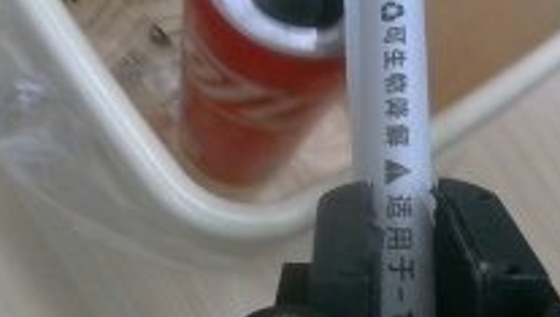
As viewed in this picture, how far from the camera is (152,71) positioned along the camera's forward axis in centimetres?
28.3

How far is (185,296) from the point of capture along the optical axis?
267 mm

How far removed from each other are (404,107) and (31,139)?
0.132 metres

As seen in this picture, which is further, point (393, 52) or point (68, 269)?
point (68, 269)

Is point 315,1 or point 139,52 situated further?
point 139,52

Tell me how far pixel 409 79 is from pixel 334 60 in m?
0.050

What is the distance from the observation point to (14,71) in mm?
184

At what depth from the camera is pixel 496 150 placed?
0.316 metres

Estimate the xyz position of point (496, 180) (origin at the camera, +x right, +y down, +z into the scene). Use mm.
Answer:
(119, 12, 311)

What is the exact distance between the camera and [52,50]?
13.9 cm

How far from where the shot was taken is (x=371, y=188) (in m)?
0.096

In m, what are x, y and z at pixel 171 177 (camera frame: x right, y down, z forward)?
(-0.023, 0.004, 0.132)

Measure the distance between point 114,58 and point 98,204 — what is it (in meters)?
0.124

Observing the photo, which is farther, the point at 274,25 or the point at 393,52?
the point at 274,25

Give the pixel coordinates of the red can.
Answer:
[258,25]

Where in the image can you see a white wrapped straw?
(388, 66)

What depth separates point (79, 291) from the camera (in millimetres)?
261

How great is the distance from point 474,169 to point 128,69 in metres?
0.183

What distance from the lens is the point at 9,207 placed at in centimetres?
26.6
